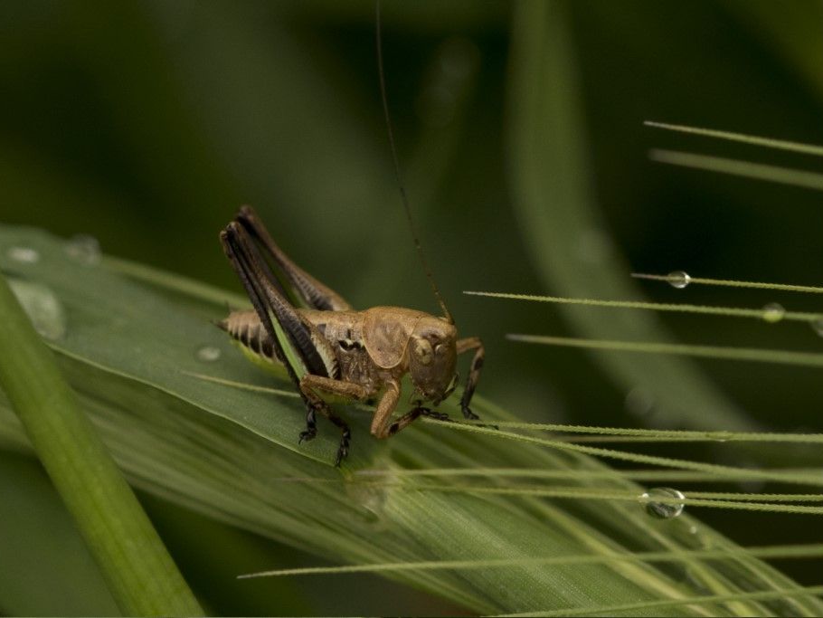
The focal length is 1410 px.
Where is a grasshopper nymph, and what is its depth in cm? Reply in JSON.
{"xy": [341, 339], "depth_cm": 8.3}
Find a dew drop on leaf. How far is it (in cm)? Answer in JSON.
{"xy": [42, 308], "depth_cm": 7.5}
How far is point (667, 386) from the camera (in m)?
0.100
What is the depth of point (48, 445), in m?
0.060
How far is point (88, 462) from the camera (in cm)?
5.9
